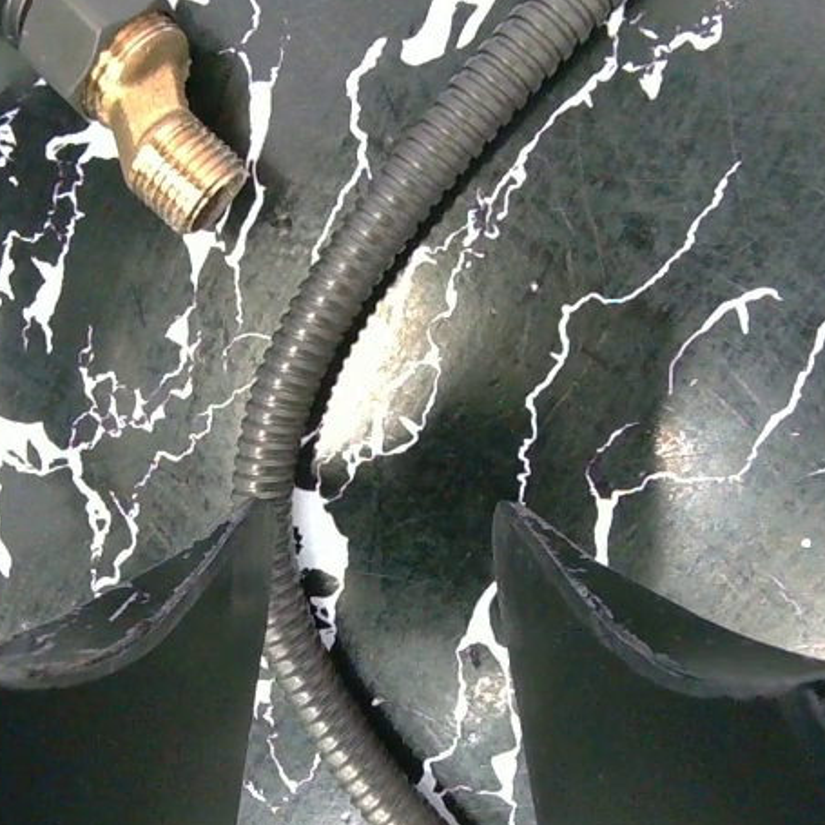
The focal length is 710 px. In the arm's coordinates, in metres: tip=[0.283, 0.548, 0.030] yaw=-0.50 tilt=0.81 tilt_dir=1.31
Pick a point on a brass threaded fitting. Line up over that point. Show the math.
Brass threaded fitting: pixel (173, 153)
Going straight down, the gripper lands at: (390, 504)
Offset right in the picture ~ -0.036 m
Offset up in the picture ~ 0.073 m
Picture right, in the arm's axes = (cos(yaw), sin(yaw)) = (cos(-0.50), sin(-0.50)) = (0.878, -0.479)
Picture up, in the arm's axes = (-sin(yaw), cos(yaw)) = (0.479, 0.878)
Move = offset right * picture right + offset up * picture up = -0.036 * (0.878, -0.479) + 0.073 * (0.479, 0.878) = (0.003, 0.081) m
Goal = tip + move = (0.283, 0.548) + (0.003, 0.081) = (0.286, 0.629) m
Distance to move = sqrt(0.003**2 + 0.081**2) = 0.081 m
Already lined up (within 0.02 m)? 0.081 >= 0.02, so no
